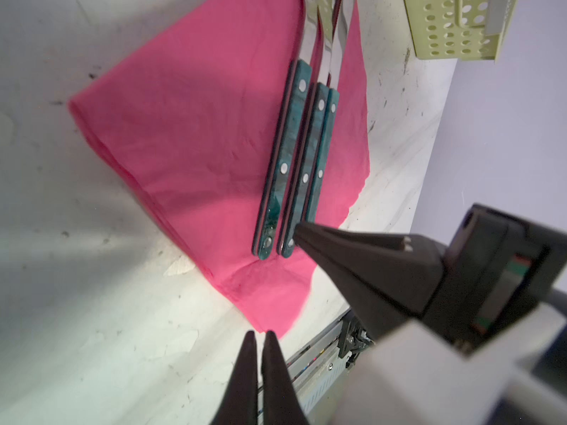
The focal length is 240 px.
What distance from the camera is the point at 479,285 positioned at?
0.325ft

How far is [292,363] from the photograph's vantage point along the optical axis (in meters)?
0.263

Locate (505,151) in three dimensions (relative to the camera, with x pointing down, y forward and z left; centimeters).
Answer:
(-12.5, 56.8, -48.4)

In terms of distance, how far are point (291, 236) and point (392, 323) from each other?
8.3 cm

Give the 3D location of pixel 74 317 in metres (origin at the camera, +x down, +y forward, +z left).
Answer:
(0.038, 0.087, 0.082)

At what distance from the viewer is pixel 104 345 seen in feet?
0.323

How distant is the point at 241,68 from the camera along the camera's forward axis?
0.113 metres

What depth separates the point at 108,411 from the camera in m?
0.107

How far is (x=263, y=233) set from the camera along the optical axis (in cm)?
15.3

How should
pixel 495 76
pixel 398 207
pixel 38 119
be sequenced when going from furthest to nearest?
pixel 495 76 → pixel 398 207 → pixel 38 119

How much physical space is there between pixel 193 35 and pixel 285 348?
0.242 m

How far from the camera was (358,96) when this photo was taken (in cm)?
21.8

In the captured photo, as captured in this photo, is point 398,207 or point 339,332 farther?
point 398,207

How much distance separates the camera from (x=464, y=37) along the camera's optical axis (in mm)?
272

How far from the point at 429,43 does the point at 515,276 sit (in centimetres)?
30.3

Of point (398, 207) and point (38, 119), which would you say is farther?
point (398, 207)

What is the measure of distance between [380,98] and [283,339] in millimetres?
255

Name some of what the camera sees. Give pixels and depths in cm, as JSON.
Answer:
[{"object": "table", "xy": [22, 221], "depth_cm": 6.9}, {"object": "pale green plastic basket", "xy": [453, 32], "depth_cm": 27.1}]
